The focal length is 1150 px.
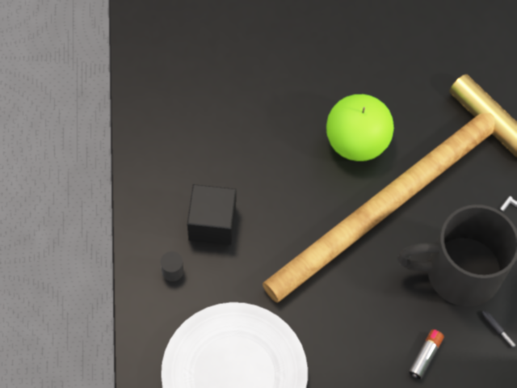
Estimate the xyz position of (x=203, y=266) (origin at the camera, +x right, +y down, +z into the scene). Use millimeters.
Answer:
(-56, 74, 1181)

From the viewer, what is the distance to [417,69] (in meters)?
1.287

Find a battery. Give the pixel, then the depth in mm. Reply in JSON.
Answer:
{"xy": [426, 354], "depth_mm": 1131}

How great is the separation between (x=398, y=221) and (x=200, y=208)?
8.32 inches

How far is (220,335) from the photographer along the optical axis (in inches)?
45.03

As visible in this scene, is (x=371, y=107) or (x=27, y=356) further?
(x=27, y=356)

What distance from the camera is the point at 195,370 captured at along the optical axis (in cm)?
113.0

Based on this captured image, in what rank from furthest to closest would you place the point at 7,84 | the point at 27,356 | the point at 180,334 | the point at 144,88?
the point at 7,84 → the point at 27,356 → the point at 144,88 → the point at 180,334

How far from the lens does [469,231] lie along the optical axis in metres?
1.180

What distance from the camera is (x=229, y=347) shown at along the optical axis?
3.741ft

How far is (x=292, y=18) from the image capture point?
1312mm

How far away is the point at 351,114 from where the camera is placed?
118.8 centimetres

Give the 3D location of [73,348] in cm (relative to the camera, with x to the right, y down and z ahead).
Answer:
(-30.1, 25.2, 187.4)

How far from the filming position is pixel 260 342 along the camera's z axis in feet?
3.747

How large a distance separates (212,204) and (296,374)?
19.0 centimetres

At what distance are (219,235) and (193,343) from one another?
113mm

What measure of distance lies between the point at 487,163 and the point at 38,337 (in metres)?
0.923

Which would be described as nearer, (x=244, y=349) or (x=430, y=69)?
(x=244, y=349)
